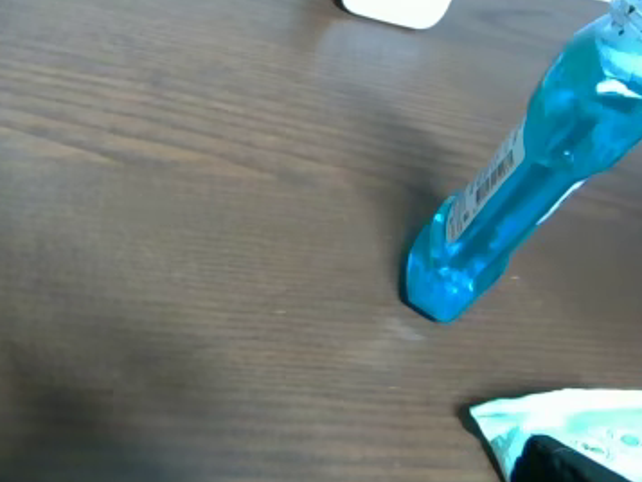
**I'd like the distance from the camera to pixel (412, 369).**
0.264 metres.

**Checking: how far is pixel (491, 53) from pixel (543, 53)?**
0.065 metres.

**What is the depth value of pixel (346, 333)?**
0.262 metres.

